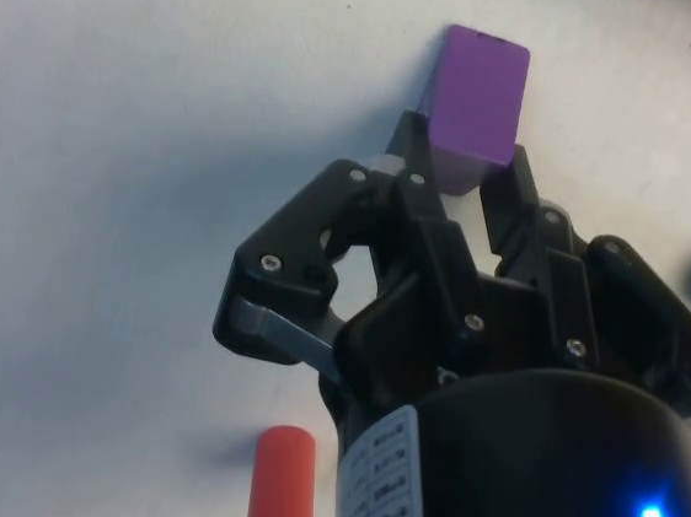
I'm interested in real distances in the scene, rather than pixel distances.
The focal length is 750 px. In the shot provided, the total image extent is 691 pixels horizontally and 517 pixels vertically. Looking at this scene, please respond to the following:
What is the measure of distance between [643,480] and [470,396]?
0.027 meters

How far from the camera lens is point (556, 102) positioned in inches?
10.13

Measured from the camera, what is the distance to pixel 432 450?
0.367ft

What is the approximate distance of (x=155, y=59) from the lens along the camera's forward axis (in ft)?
0.807

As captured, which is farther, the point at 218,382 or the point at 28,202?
the point at 218,382

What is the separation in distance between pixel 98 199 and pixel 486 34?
0.486ft

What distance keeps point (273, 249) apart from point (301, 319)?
1.6cm

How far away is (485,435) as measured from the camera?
0.363ft

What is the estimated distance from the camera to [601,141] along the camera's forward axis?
26.6 cm

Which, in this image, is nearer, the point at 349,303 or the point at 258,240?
the point at 258,240

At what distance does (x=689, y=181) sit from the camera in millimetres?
276

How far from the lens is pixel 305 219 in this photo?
6.75 inches

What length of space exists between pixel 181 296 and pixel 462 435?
209mm

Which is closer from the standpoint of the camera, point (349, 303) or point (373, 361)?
point (373, 361)

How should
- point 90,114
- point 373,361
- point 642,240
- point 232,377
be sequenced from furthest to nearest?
point 232,377 → point 642,240 → point 90,114 → point 373,361

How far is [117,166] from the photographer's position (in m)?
0.268

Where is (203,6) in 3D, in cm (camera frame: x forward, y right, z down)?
(23.7, -4.4, -7.8)

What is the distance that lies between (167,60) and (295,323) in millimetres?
130

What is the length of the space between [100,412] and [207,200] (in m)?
0.126

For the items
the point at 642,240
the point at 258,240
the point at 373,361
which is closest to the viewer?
the point at 373,361

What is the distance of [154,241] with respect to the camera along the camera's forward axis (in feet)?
0.942

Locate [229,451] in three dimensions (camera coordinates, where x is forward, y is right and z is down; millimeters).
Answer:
(358, -56, 93)

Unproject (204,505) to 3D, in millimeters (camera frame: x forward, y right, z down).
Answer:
(382, -72, 126)
